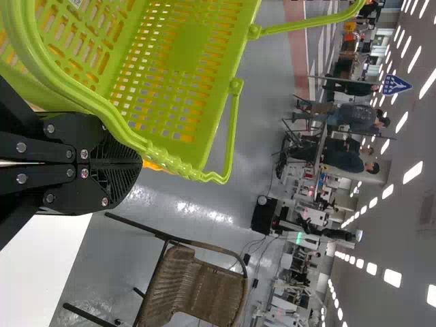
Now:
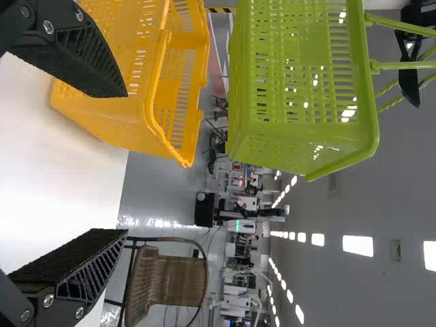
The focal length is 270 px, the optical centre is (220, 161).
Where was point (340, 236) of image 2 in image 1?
[425, 285]
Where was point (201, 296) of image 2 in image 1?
[233, 318]
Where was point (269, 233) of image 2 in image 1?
[333, 253]
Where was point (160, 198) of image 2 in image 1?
[215, 194]
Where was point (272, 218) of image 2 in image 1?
[338, 241]
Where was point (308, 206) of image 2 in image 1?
[386, 235]
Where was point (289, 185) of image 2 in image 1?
[367, 206]
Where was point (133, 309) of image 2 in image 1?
[151, 314]
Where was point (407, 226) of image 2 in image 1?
out of view
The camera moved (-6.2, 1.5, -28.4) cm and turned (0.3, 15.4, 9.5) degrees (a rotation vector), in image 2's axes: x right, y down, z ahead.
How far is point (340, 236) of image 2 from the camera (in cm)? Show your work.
Same point in image 1: (425, 285)
Lens distortion: small
With the camera's turn undone = (425, 285) rotated by (-0.3, -15.4, -9.5) degrees = (343, 243)
Shift in y = 243 - 236 = 7 px, too small to triangulate
Depth by eye ≈ 496.1 cm
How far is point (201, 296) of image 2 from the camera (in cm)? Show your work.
Same point in image 1: (233, 318)
Lens distortion: small
With the camera's turn undone = (233, 318) rotated by (-0.3, -15.4, -9.5) degrees = (186, 323)
Shift in y = 323 - 296 = 27 px
Pixels from centre = 323 - 161 = 162 px
Depth = (focal length * move down - pixels from centre * move ahead) / shift = (270 * 1.5 - 162 * (-28.4)) / 27 = (405 - (-4600.8)) / 27 = 5005.8 / 27 = 185.4 cm
